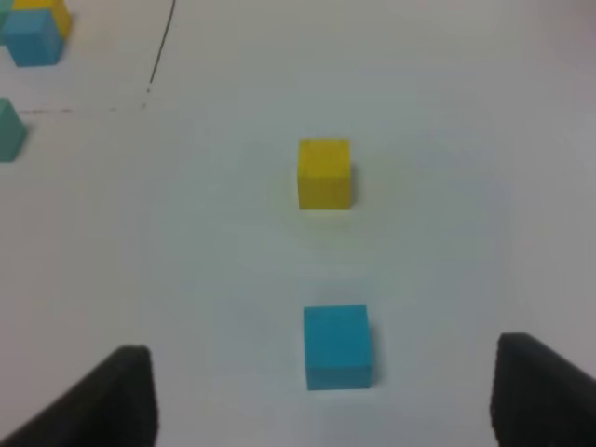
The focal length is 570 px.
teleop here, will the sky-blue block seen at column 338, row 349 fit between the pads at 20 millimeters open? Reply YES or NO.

NO

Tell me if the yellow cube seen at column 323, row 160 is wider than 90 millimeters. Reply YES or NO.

NO

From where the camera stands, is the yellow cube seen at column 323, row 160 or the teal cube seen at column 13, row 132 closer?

The yellow cube

